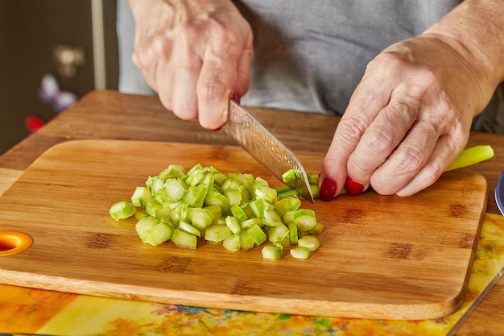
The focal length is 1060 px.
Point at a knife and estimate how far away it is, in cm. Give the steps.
Location: (265, 147)
Opposite edges: (228, 111), (313, 200)
Span in pixels = sqrt((313 - 228)^2 + (200 - 111)^2) = 123 px
Actual span: about 10.5 cm
Distance = focal length * actual span / span in pixels = 1060 * 10.5 / 123 = 90.5 cm
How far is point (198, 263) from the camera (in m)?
0.77
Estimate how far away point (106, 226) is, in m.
0.82
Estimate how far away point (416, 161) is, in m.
0.83
